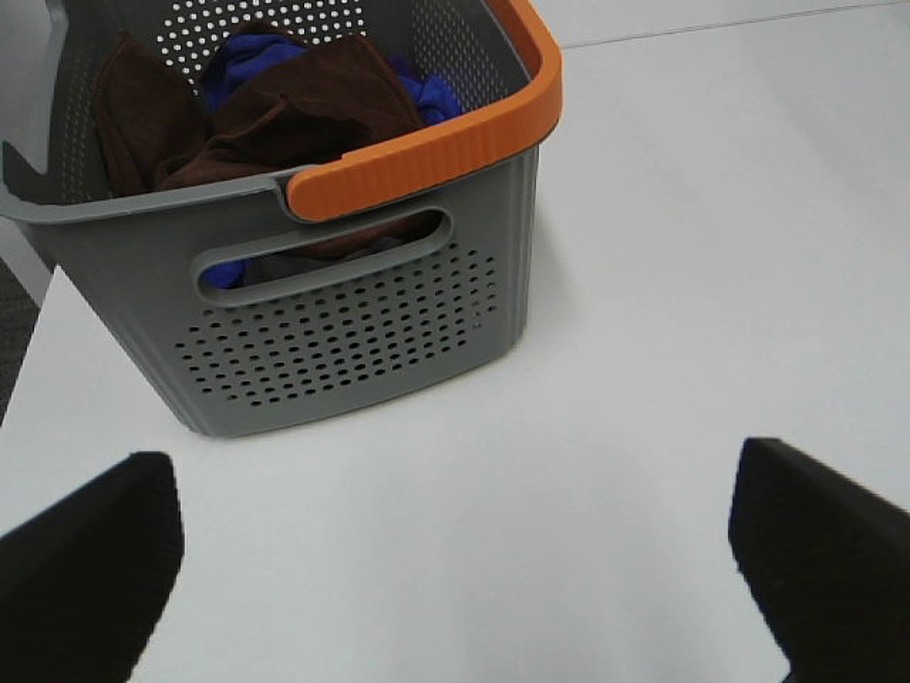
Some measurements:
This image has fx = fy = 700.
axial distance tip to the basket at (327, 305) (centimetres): 22.8
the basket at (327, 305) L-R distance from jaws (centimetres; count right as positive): -5.9
